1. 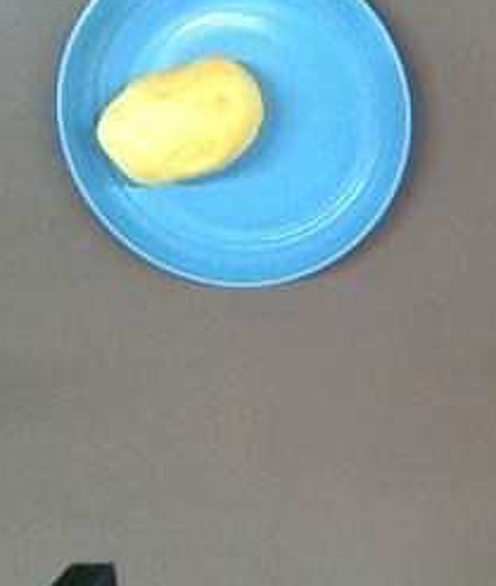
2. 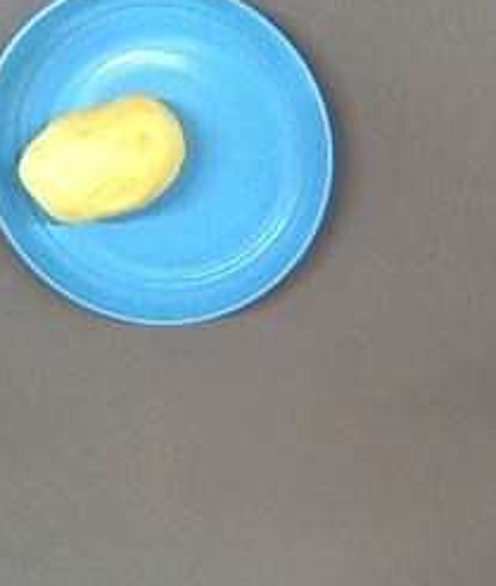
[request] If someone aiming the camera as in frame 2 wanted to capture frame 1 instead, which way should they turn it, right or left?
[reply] left
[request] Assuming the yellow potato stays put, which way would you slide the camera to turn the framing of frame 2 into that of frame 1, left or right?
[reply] left
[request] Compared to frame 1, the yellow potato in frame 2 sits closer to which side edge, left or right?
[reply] left
